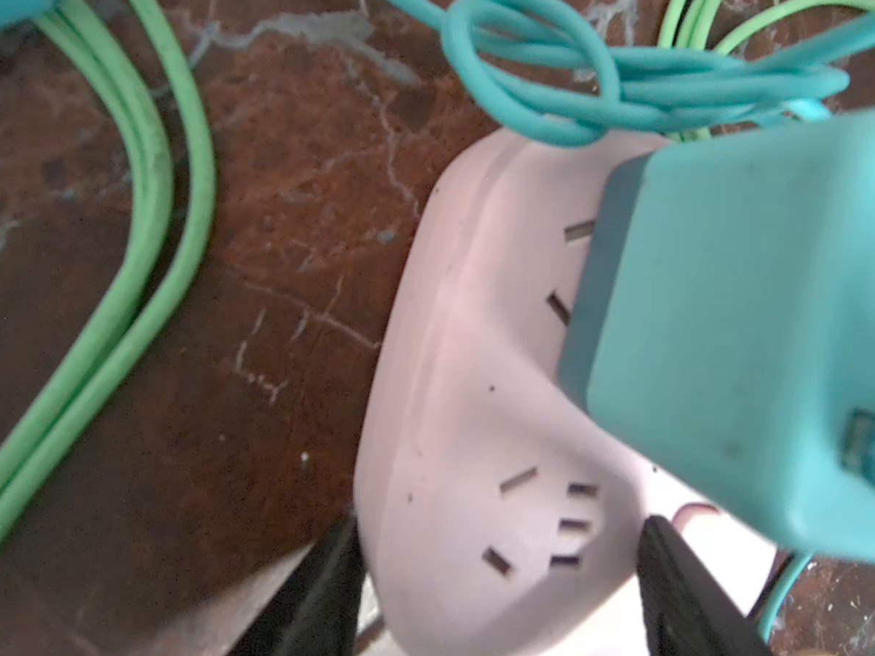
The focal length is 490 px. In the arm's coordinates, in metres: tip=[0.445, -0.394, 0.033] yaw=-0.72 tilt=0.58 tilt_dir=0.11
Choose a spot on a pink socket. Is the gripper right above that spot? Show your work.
Pink socket: pixel (487, 399)
Spot straight below the gripper: (495, 550)
Gap right in the picture ≈ -0.006 m
Gap up in the picture ≈ 0.031 m
Picture right, in the arm's axes = (cos(yaw), sin(yaw)) = (cos(-0.72), sin(-0.72)) = (0.752, -0.659)
Picture up, in the arm's axes = (-sin(yaw), cos(yaw)) = (0.659, 0.752)
Move = gap right × picture right + gap up × picture up = -0.006 × (0.752, -0.659) + 0.031 × (0.659, 0.752) = (0.016, 0.027) m
Goal = tip + move = (0.445, -0.394) + (0.016, 0.027) = (0.461, -0.367) m
Distance to move = √(0.016² + 0.027²) = 0.031 m
Lined up (within 0.02 m)? 0.031 ≥ 0.02, so no
